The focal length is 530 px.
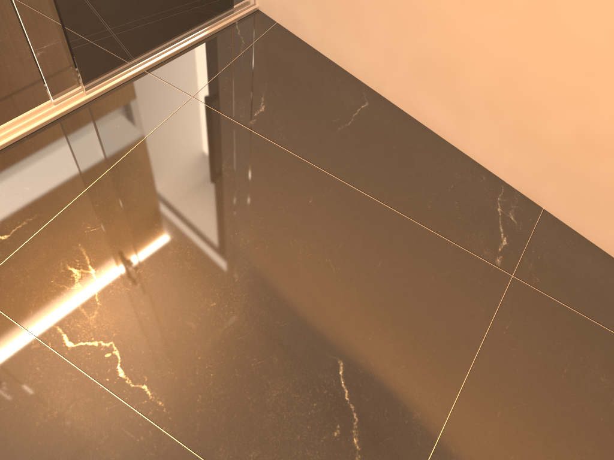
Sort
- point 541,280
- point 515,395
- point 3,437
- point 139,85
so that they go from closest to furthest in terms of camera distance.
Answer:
1. point 3,437
2. point 515,395
3. point 541,280
4. point 139,85

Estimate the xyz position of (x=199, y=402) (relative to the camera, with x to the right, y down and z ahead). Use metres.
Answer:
(-0.29, 0.47, 1.44)

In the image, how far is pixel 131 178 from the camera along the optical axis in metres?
1.81

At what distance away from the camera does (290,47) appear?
7.40 ft

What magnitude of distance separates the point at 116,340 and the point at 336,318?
25.1 inches

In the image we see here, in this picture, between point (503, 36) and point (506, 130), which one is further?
point (506, 130)

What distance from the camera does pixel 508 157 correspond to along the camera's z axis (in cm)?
191

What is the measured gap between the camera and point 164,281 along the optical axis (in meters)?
1.62

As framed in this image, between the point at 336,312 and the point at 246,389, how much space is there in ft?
1.16

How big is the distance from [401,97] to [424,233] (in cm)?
60

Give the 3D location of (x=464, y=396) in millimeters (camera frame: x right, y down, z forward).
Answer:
(453, 479, 1525)

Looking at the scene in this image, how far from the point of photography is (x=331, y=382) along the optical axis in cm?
150

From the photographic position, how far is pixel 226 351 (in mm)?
1519

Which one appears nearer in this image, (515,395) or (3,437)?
(3,437)

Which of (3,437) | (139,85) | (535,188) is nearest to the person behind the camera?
(3,437)

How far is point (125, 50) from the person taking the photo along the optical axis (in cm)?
196

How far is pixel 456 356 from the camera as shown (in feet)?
5.21

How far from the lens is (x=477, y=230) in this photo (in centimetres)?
185

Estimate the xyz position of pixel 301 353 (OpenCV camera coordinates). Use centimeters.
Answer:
(-1, 36, 154)

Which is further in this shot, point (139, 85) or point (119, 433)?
point (139, 85)

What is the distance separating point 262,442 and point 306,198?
2.66 ft

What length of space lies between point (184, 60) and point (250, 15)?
1.34ft

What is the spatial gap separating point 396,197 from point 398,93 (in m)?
0.47
